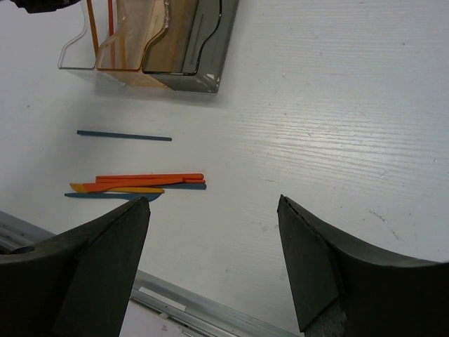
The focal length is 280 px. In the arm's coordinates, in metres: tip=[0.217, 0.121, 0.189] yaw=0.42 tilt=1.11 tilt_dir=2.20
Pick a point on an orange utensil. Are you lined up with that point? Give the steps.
Orange utensil: at (135, 182)
Where the gripper would land if it went straight down: (282, 213)
Gap right in the image ≈ -0.208 m
Gap up in the image ≈ 0.045 m
Image right, in the arm's axes = (cos(yaw), sin(yaw)) = (cos(0.42), sin(0.42)) = (0.913, 0.408)
Image up, in the arm's axes = (-sin(yaw), cos(yaw)) = (-0.408, 0.913)
Move = gap right × image right + gap up × image up = -0.208 × (0.913, 0.408) + 0.045 × (-0.408, 0.913) = (-0.208, -0.044) m
New position = tip + move = (0.217, 0.121) + (-0.208, -0.044) = (0.009, 0.077) m
Distance to move = √((-0.208)² + (-0.044)²) = 0.213 m
Lined up (within 0.02 m)? 0.213 ≥ 0.02, so no
